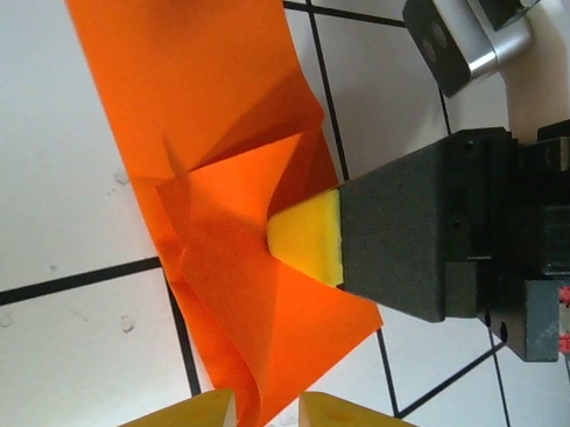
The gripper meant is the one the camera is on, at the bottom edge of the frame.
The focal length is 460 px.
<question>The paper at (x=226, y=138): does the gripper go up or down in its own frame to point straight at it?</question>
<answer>Go up.</answer>
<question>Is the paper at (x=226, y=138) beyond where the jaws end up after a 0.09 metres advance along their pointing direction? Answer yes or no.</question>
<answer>yes</answer>
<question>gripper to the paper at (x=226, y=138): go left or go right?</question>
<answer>For the paper at (x=226, y=138), it's left.</answer>
